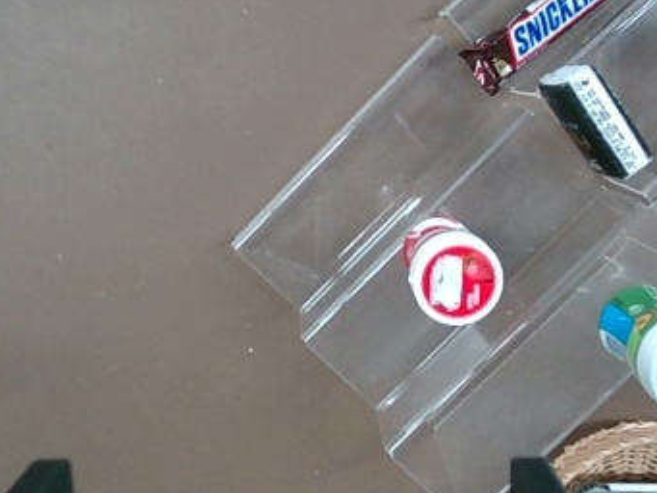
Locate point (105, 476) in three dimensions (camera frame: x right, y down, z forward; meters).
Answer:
(-0.184, 0.189, 0.649)

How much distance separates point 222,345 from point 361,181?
17.5 cm

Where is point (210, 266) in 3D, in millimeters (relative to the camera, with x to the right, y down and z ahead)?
(-94, 16, 617)

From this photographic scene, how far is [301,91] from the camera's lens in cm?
59.1

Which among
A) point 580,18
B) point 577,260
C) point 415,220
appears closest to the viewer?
point 580,18

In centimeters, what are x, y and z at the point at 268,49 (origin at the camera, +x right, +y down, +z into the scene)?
(-4.6, -15.3, 58.5)

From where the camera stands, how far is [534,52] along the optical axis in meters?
0.496

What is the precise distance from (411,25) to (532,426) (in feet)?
1.021

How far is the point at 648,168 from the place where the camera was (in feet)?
1.479

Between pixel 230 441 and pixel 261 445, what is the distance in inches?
1.01

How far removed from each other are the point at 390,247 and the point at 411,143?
83mm

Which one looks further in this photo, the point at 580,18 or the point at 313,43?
the point at 313,43

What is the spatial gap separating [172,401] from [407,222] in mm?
243

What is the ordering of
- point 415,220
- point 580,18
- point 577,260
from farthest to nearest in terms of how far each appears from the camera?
1. point 415,220
2. point 577,260
3. point 580,18

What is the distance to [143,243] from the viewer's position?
614mm

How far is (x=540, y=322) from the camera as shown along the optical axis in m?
0.512

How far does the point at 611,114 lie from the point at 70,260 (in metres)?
0.423

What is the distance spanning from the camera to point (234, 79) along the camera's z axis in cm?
58.9

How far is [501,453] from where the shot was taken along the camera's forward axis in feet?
1.803

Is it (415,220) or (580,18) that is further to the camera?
(415,220)

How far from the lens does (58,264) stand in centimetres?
61.7

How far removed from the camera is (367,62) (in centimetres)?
58.7

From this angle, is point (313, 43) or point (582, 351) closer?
point (582, 351)
